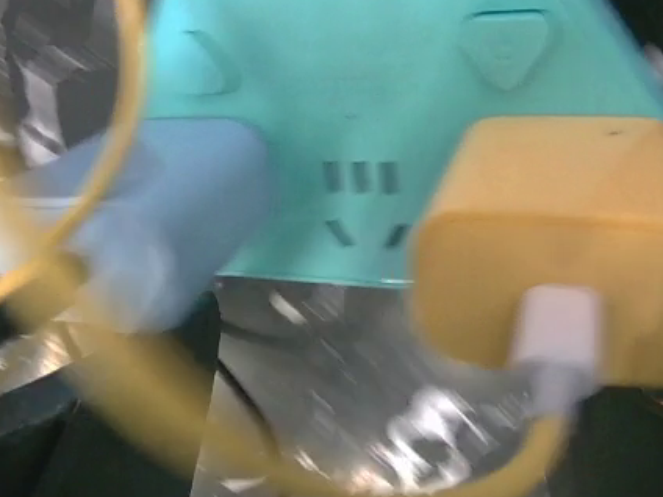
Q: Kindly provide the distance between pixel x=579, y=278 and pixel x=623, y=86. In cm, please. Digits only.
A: 4.6
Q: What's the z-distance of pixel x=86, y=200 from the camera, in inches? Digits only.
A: 3.8
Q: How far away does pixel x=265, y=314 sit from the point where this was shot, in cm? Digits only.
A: 19.5
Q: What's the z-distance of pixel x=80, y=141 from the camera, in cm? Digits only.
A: 19.8
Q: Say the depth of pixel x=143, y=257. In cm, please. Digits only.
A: 9.6
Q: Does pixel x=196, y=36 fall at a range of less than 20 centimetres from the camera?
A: Yep.
